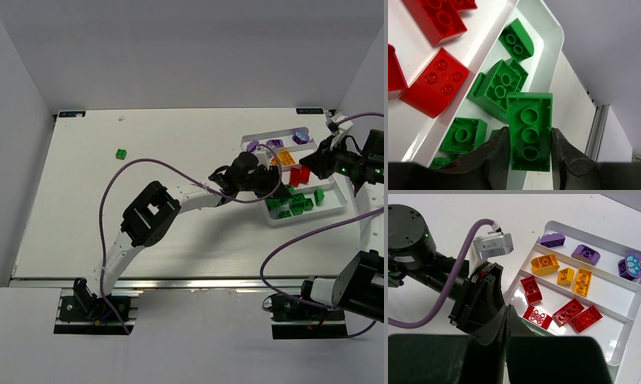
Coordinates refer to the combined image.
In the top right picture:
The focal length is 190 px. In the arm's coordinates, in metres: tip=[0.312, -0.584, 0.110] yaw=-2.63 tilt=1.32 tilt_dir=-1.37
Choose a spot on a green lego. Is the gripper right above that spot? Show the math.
Green lego: at (530, 114)
Going straight down, the gripper lands at: (531, 131)
Offset right in the picture ≈ -0.013 m
Offset up in the picture ≈ 0.010 m
Picture right, in the arm's axes = (cos(yaw), sin(yaw)) = (cos(-2.63), sin(-2.63)) = (-0.872, -0.490)
Picture up, in the arm's axes = (-sin(yaw), cos(yaw)) = (0.490, -0.872)
Move = offset right × picture right + offset up × picture up = -0.013 × (-0.872, -0.490) + 0.010 × (0.490, -0.872) = (0.016, -0.002) m
Target = tip + move = (0.312, -0.584) + (0.016, -0.002) = (0.328, -0.586) m
Distance to move = √(0.016² + (-0.002)²) = 0.016 m
Lined up (within 0.02 m)? 0.016 < 0.02, so yes
